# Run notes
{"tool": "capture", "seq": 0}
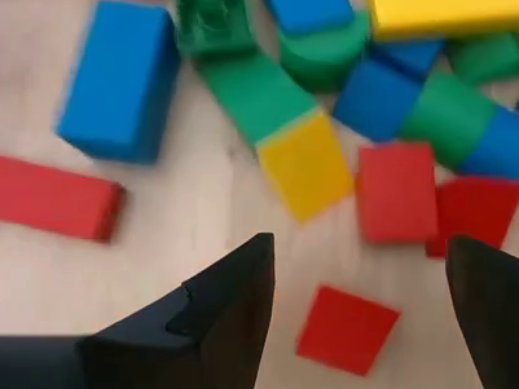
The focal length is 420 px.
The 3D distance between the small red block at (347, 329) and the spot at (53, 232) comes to 127 millimeters.
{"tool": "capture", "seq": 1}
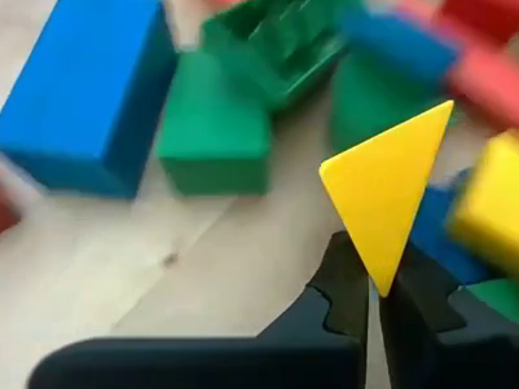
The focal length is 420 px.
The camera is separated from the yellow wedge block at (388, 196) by 85 millimeters.
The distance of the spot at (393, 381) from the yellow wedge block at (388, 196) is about 37 millimeters.
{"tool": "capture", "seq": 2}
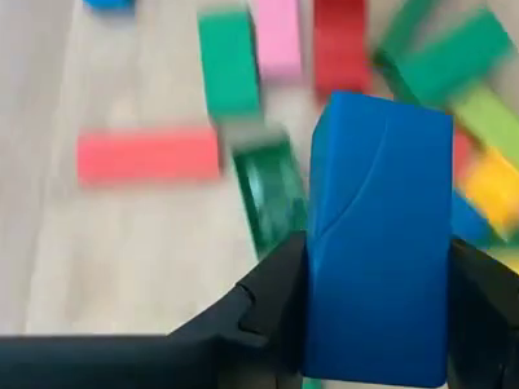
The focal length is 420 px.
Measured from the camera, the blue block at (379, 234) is 85 millimeters away.
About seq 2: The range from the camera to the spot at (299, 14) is 235 millimeters.
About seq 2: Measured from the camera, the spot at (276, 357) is 66 millimeters away.
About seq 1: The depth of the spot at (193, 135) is 123 millimeters.
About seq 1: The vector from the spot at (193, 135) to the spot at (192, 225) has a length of 30 millimeters.
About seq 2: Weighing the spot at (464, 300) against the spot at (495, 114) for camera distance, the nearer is the spot at (464, 300).
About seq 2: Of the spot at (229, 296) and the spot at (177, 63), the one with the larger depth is the spot at (177, 63).
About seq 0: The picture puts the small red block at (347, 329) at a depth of 161 millimeters.
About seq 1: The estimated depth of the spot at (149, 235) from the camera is 136 millimeters.
